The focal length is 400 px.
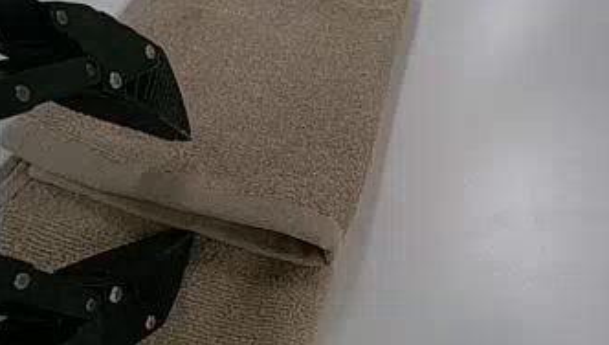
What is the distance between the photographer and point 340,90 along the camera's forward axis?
27.4 centimetres

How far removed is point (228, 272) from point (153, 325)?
0.055 m

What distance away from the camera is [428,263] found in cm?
22.0

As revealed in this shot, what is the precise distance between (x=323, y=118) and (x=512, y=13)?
260mm

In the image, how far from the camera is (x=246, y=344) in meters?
0.187

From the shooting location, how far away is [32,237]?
7.82 inches

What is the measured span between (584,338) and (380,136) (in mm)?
170

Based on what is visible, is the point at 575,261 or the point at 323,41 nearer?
the point at 575,261

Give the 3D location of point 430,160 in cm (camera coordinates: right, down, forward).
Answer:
(8.4, -0.8, 26.0)

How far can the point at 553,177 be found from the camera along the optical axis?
0.911 feet

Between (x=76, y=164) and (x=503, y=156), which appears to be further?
(x=503, y=156)

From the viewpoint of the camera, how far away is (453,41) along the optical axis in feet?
1.102

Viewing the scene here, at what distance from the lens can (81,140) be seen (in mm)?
219

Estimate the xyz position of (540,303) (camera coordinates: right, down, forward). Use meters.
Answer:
(0.138, 0.077, 0.221)

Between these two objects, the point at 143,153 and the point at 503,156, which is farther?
the point at 503,156

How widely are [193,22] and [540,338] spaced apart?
29.9 centimetres

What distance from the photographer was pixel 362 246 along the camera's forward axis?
0.217 m
